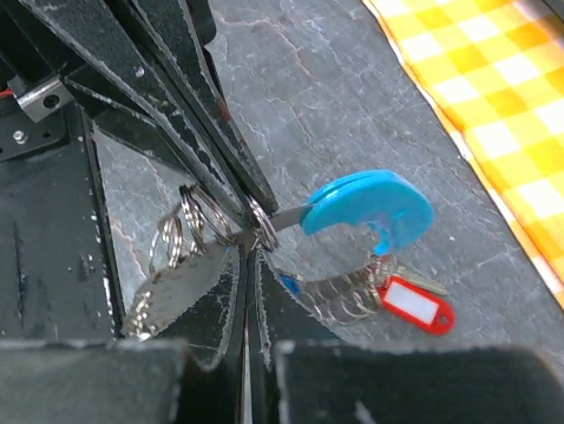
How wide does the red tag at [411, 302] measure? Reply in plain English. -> The true width of the red tag at [411, 302] is 21 millimeters.
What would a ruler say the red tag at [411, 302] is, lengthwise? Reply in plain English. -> The longest side of the red tag at [411, 302] is approximately 46 millimeters.
